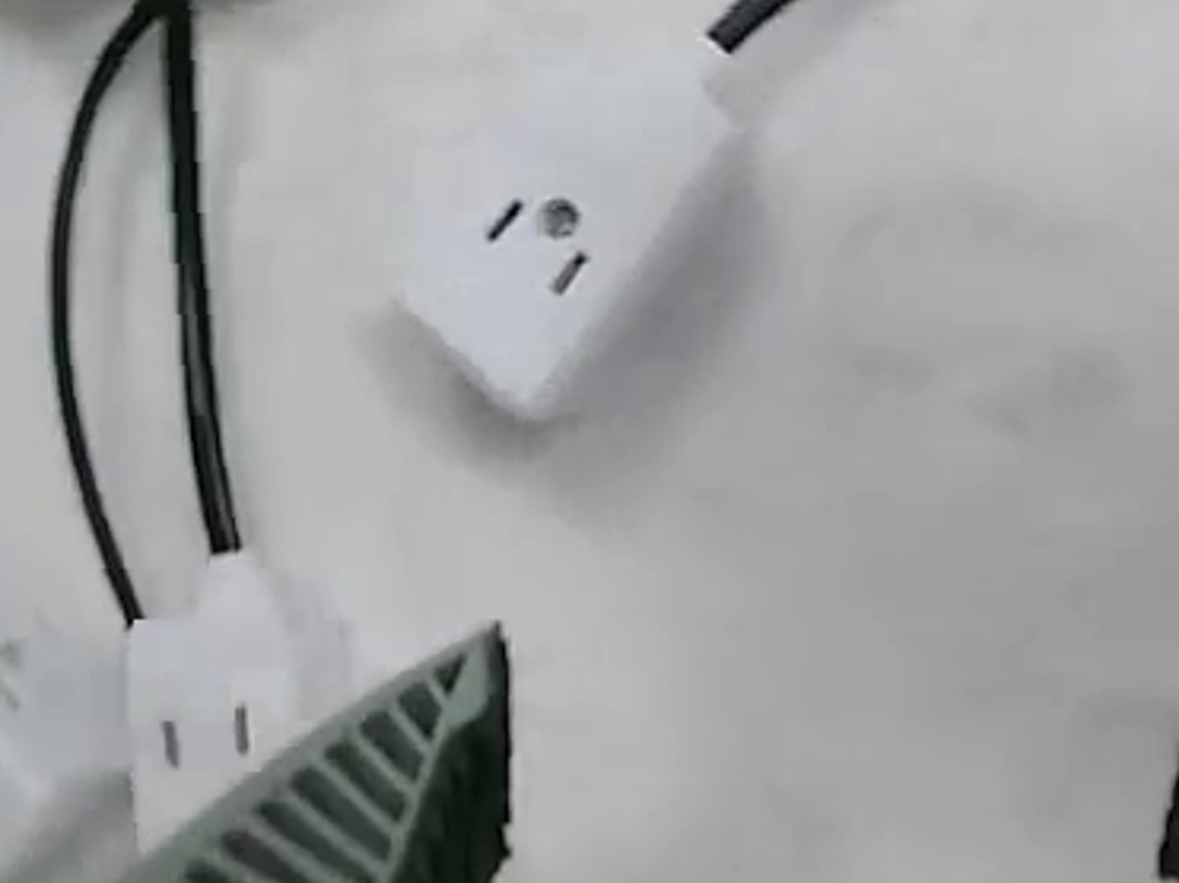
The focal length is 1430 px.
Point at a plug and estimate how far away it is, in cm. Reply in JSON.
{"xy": [573, 208], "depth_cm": 19.5}
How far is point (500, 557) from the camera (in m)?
0.219
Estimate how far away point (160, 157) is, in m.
0.244
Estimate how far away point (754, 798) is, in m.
0.204
